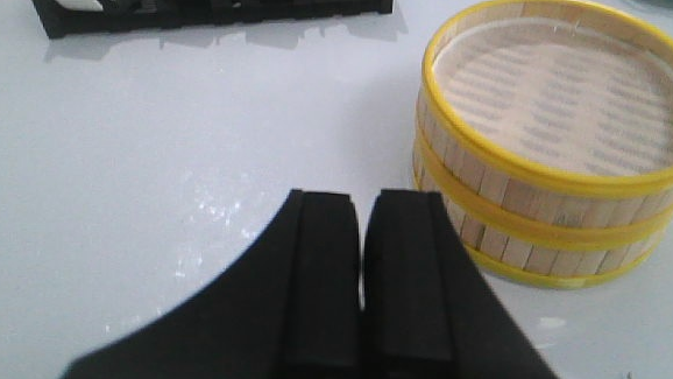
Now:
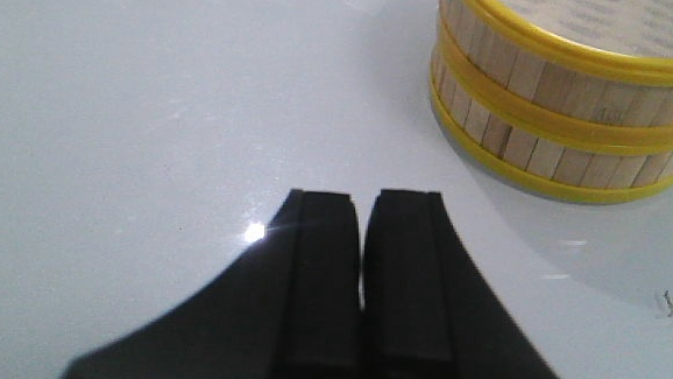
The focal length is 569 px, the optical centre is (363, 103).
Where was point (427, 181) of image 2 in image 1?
hidden
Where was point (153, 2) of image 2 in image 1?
[155, 102]
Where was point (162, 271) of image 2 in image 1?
out of view
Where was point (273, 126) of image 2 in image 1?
hidden
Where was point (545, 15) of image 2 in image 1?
[511, 121]
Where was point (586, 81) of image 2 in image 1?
[546, 193]
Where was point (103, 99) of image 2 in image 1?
[113, 205]
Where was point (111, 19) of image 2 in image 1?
[117, 121]
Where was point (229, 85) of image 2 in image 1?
[229, 185]
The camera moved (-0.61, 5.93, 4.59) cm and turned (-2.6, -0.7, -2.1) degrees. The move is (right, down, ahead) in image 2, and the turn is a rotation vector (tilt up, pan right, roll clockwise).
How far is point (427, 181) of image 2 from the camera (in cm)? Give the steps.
In image 1: hidden, so can't triangulate
Estimated depth ≈ 41.2 cm
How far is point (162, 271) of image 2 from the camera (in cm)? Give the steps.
In image 1: out of view, so can't triangulate
Estimated depth ≈ 35.5 cm
